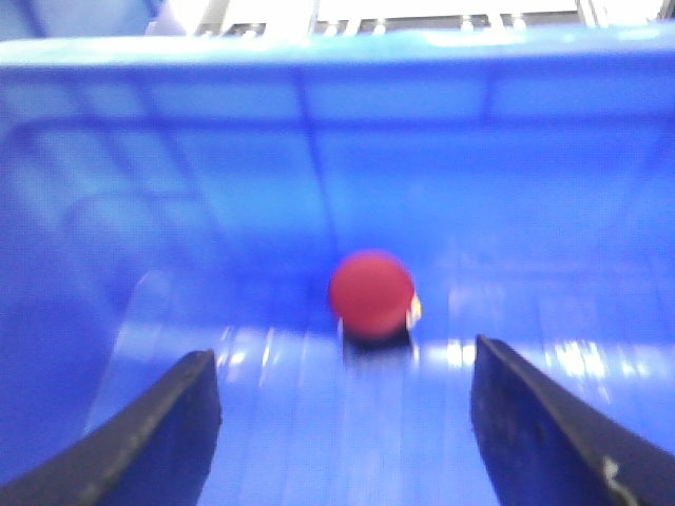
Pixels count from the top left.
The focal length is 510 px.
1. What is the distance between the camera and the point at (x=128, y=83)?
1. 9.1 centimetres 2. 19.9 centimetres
2.
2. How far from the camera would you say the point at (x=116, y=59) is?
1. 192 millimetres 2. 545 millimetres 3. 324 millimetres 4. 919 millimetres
1.
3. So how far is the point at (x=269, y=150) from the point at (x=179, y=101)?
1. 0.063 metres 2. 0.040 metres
2.
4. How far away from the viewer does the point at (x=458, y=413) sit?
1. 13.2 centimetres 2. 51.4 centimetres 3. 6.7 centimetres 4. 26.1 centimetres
4.
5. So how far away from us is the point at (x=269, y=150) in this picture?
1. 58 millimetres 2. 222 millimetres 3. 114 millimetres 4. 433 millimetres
2.
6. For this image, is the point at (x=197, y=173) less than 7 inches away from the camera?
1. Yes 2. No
2.
